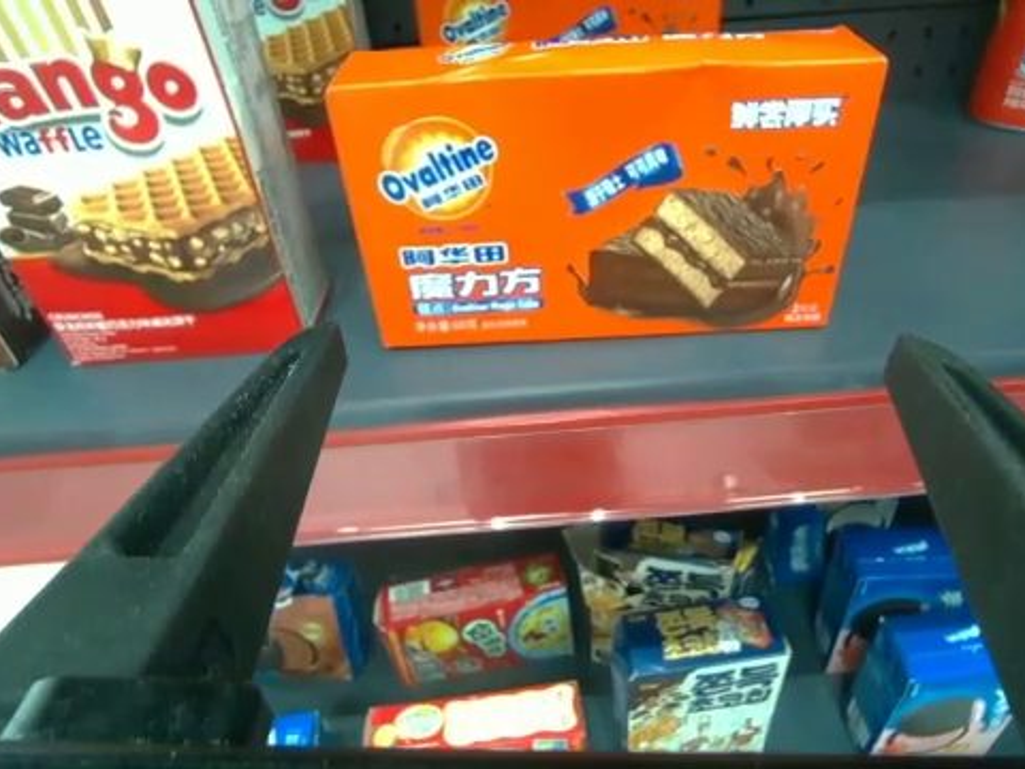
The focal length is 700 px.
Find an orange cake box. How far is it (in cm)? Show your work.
Pixel: (605, 182)
Edges: (349, 199), (861, 175)
Span in the image = sqrt((861 - 349)^2 + (199 - 175)^2) = 513 px
True span: about 17.4 cm
Distance from the camera = focal length * true span / span in the image = 700 * 17.4 / 513 = 23.7 cm
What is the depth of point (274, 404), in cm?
10.4
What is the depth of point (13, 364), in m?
0.27
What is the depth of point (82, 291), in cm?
24.6
